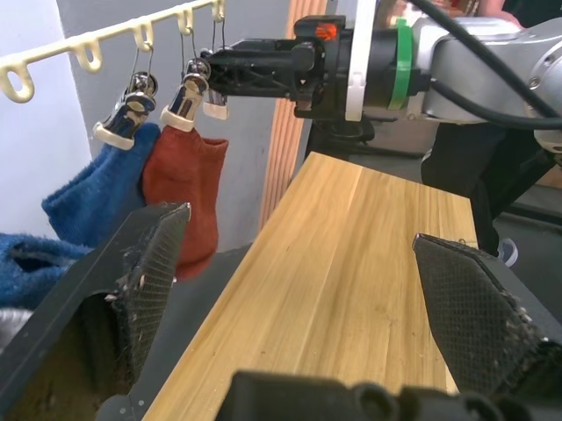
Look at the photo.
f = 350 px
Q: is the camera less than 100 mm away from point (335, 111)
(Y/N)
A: N.
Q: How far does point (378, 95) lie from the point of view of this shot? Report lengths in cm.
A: Approx. 20.2 cm.
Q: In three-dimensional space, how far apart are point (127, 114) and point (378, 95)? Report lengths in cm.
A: Approx. 13.7 cm.
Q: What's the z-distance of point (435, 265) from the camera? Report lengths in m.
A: Approx. 0.095 m.
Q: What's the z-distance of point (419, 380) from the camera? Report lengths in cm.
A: Approx. 31.2 cm.
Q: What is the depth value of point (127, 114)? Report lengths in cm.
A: Approx. 16.7 cm.
